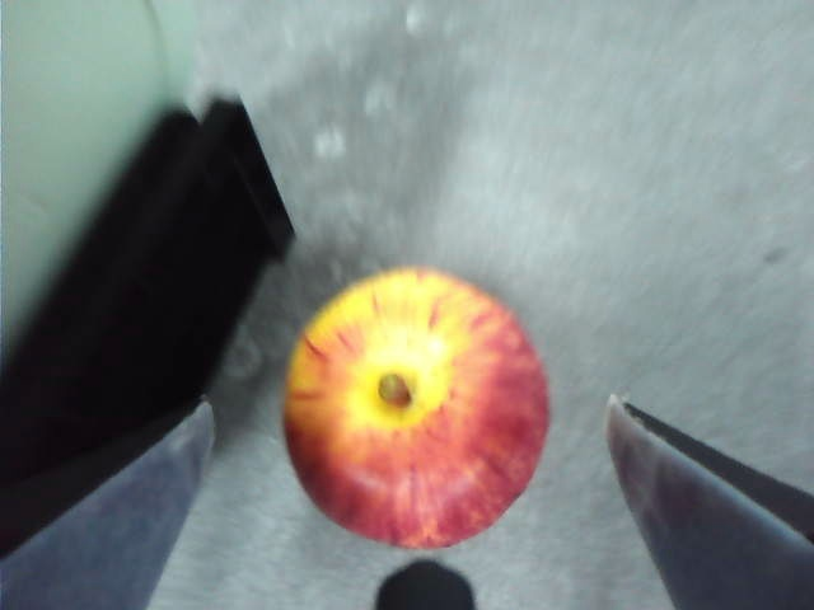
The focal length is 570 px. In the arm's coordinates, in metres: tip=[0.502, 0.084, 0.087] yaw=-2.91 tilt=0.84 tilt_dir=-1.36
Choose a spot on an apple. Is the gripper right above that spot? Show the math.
Apple: pixel (417, 404)
Spot straight below the gripper: (416, 415)
Offset right in the image ≈ 0.001 m
Offset up in the image ≈ 0.003 m
Image right, in the arm's axes = (cos(yaw), sin(yaw)) = (cos(-2.91), sin(-2.91)) = (-0.973, -0.230)
Image up, in the arm's axes = (-sin(yaw), cos(yaw)) = (0.230, -0.973)
Move = offset right · image right + offset up · image up = 0.001 · (-0.973, -0.230) + 0.003 · (0.230, -0.973) = (0.000, -0.003) m
New position = tip + move = (0.502, 0.084) + (0.000, -0.003) = (0.502, 0.081) m
Length of the move = √(0.000² + (-0.003)²) = 0.003 m
Lined up (within 0.02 m)? 0.003 < 0.02, so yes
